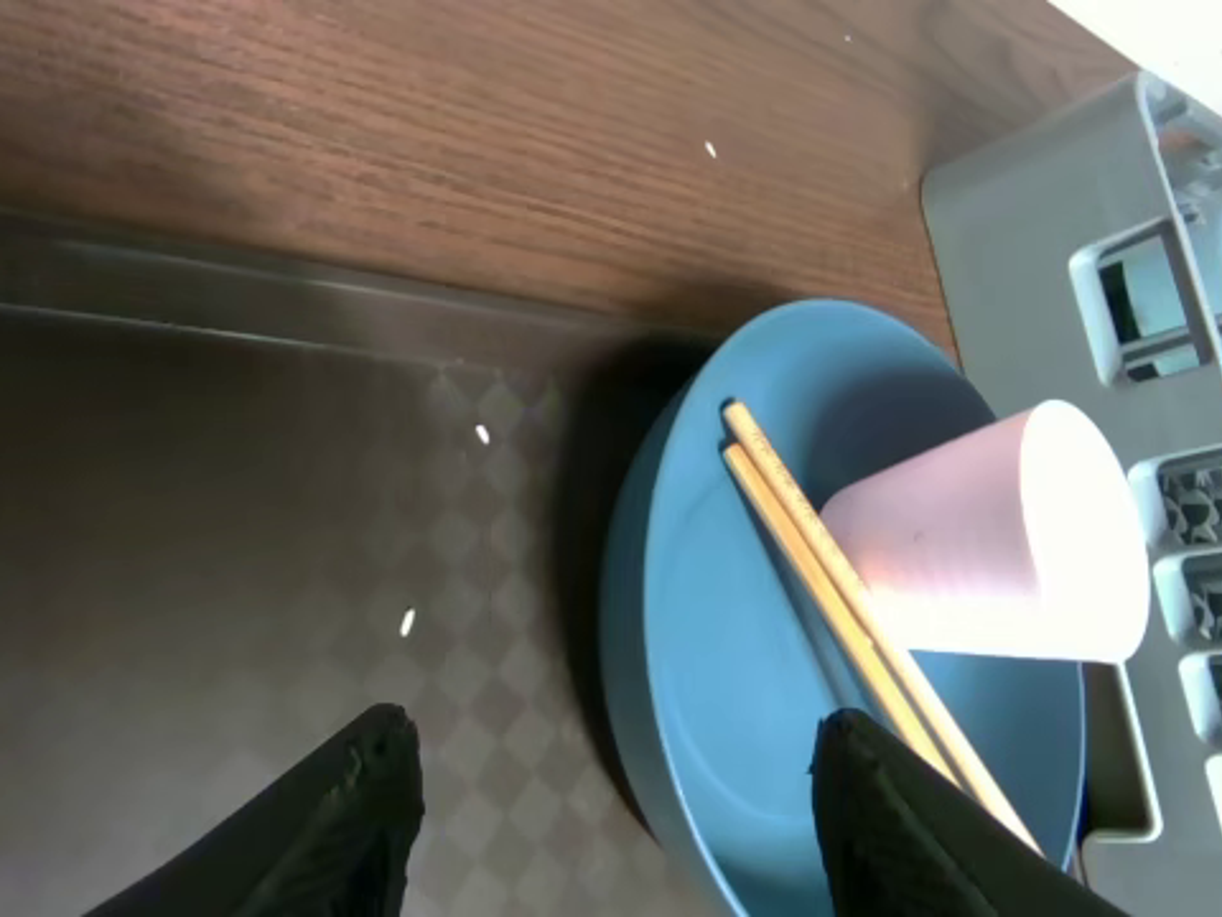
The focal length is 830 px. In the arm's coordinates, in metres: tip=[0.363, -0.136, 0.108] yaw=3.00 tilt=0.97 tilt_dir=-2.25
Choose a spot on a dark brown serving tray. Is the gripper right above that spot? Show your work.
Dark brown serving tray: pixel (154, 475)
Where the gripper would land: (296, 745)
Offset right in the image ~ -0.038 m
Offset up in the image ~ 0.055 m
Image right, in the arm's axes = (cos(yaw), sin(yaw)) = (cos(3.00), sin(3.00)) = (-0.990, 0.141)
Image up, in the arm's axes = (-sin(yaw), cos(yaw)) = (-0.141, -0.990)
Move = offset right * image right + offset up * image up = -0.038 * (-0.990, 0.141) + 0.055 * (-0.141, -0.990) = (0.030, -0.060) m
Goal = tip + move = (0.363, -0.136) + (0.030, -0.060) = (0.393, -0.196) m
Length of the move = sqrt(0.030**2 + (-0.060)**2) = 0.067 m
Lined up (within 0.02 m)? 0.067 >= 0.02, so no
